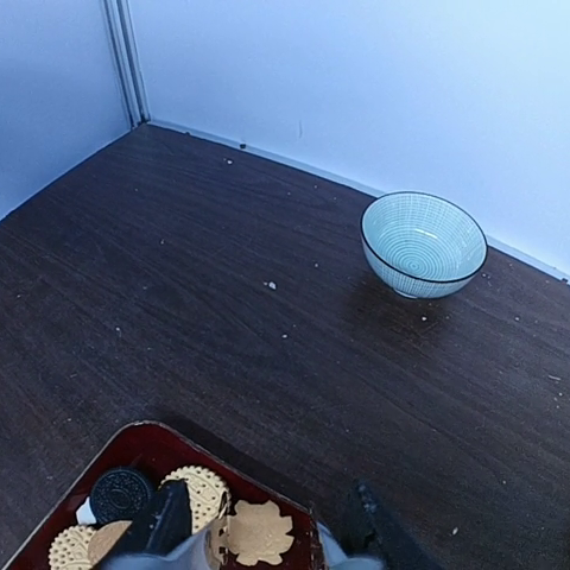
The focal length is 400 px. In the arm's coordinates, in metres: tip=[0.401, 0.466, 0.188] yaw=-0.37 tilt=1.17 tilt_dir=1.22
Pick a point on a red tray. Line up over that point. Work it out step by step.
Red tray: pixel (146, 445)
Spot straight below the gripper: (278, 551)
Error right in the picture ≈ -0.091 m
Error up in the picture ≈ 0.072 m
Picture right, in the arm's axes = (cos(yaw), sin(yaw)) = (cos(-0.37), sin(-0.37)) = (0.932, -0.362)
Picture up, in the arm's axes = (-sin(yaw), cos(yaw)) = (0.362, 0.932)
Move = error right × picture right + error up × picture up = -0.091 × (0.932, -0.362) + 0.072 × (0.362, 0.932) = (-0.059, 0.100) m
New position = tip + move = (0.401, 0.466) + (-0.059, 0.100) = (0.342, 0.566) m
Distance to move = √((-0.059)² + 0.100²) = 0.116 m
Already lined up (within 0.02 m)? 0.116 ≥ 0.02, so no
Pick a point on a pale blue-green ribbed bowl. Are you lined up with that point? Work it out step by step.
Pale blue-green ribbed bowl: pixel (425, 246)
Spot straight below the gripper: (278, 551)
Error right in the picture ≈ 0.143 m
Error up in the picture ≈ 0.241 m
Picture right, in the arm's axes = (cos(yaw), sin(yaw)) = (cos(-0.37), sin(-0.37)) = (0.932, -0.362)
Picture up, in the arm's axes = (-sin(yaw), cos(yaw)) = (0.362, 0.932)
Move = error right × picture right + error up × picture up = 0.143 × (0.932, -0.362) + 0.241 × (0.362, 0.932) = (0.221, 0.173) m
New position = tip + move = (0.401, 0.466) + (0.221, 0.173) = (0.622, 0.639) m
Distance to move = √(0.221² + 0.173²) = 0.281 m
Lined up (within 0.02 m)? 0.281 ≥ 0.02, so no
